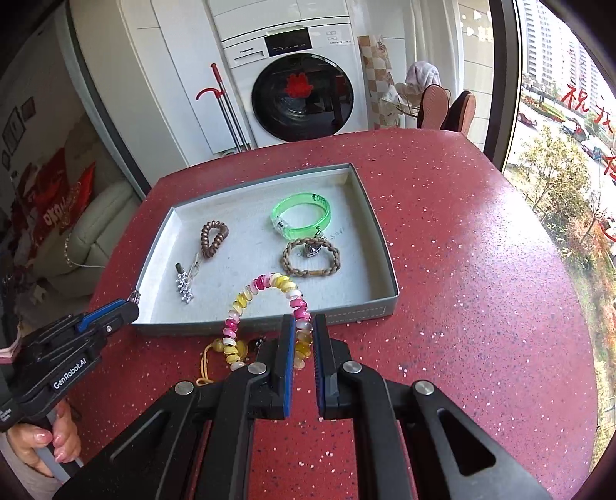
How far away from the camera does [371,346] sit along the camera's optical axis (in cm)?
19.0

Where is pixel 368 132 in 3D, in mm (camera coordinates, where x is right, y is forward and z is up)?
(140, 427, 272)

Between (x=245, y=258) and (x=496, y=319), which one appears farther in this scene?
(x=245, y=258)

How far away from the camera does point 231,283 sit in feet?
0.844

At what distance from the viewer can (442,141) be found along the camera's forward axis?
1.209 feet

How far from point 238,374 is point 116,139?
4.014 ft

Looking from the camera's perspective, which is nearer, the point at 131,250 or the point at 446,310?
the point at 446,310

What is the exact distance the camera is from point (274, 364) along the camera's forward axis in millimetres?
78

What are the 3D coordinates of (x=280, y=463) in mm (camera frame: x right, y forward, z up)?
(-17, 141, -164)

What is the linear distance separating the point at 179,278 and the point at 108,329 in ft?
0.440

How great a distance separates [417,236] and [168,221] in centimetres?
35.3

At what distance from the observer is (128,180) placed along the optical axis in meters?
0.941

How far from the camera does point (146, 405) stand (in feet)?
0.607

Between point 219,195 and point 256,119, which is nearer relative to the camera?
point 219,195

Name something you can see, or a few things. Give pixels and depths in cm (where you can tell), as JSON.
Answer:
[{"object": "green bangle", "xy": [302, 217]}, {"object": "red table", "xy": [462, 269], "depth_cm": 21.1}, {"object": "pink-and-yellow bead bracelet", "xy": [266, 308]}, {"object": "grey tray", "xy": [379, 246], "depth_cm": 22.1}, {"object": "rhinestone hair clip", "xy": [185, 287], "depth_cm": 26.1}, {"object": "braided bracelet", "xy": [310, 258]}]

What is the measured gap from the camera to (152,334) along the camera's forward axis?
22.8 cm

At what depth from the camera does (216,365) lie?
206mm

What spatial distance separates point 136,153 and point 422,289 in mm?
1199
